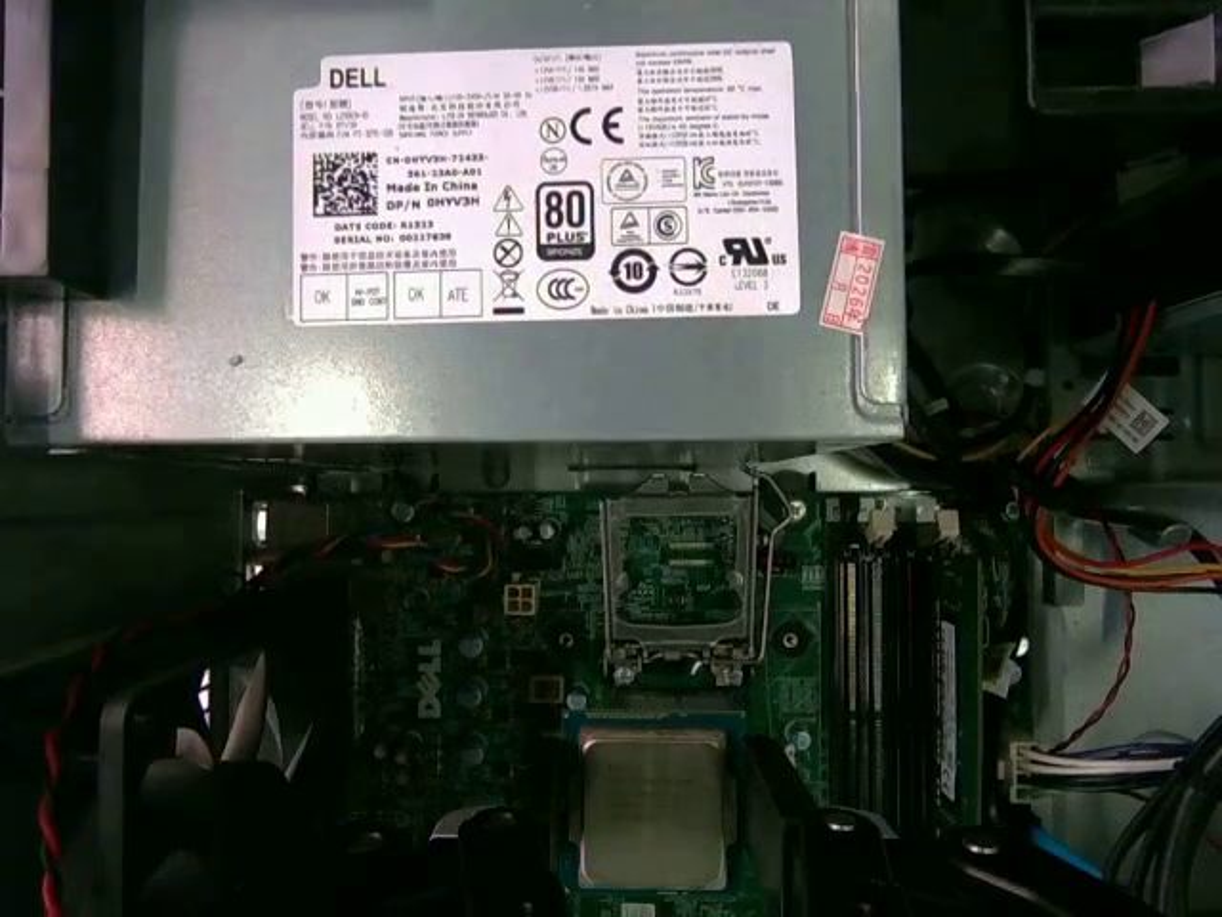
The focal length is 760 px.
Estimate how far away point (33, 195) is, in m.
0.105
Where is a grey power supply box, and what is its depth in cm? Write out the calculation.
Location: (499, 383)
Opposite edges: (140, 222), (902, 222)
Size in the image = 902 - 140 = 762 px
Physical size ≈ 11.8 cm
Distance = focal length · physical size / size in the image = 760 · 11.8 / 762 = 11.8 cm
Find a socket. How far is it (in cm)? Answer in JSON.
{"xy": [673, 568], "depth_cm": 25.5}
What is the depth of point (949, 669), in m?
0.229
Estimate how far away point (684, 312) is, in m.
0.115
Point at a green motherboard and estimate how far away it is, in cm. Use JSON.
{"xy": [459, 631], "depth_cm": 25.5}
